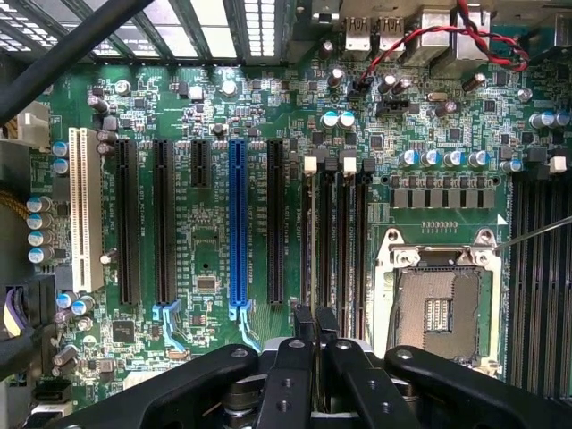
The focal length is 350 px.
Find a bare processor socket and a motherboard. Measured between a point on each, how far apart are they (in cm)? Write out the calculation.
Bare processor socket: at (439, 308), depth ≈ 20.6 cm
Motherboard: at (207, 320), depth ≈ 20.3 cm
Difference across the image ≈ 13.6 cm
Depth difference = 20.6 - 20.3 = 0.3 cm
Distance = sqrt(difference across the image^2 + depth difference^2) = sqrt(13.6^2 + 0.3^2) = 13.6 cm
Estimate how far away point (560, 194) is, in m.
0.20
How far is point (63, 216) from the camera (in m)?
0.19
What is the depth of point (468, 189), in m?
0.20
